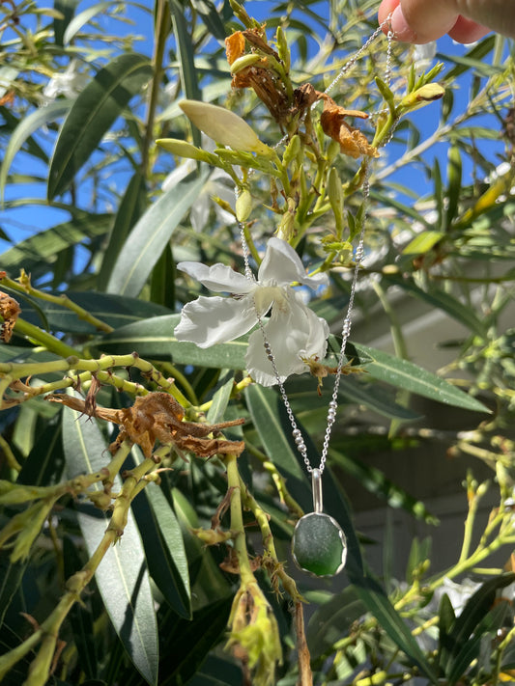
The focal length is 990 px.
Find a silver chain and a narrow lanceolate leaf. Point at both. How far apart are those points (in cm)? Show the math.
Silver chain: at (354, 281), depth ≈ 36.3 cm
Narrow lanceolate leaf: at (164, 548), depth ≈ 37.7 cm
Gap across the image ≈ 12.3 cm
Depth gap = 37.7 − 36.3 = 1.4 cm
Straight-line distance = √(gap across the image² + depth gap²) = √(12.3² + 1.4²) = 12.4 cm
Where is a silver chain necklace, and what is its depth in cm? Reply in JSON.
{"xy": [319, 525], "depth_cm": 31.1}
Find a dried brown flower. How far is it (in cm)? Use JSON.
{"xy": [158, 425], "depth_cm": 29.3}
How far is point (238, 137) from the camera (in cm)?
33.4
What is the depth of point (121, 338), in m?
0.409
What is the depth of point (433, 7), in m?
0.351
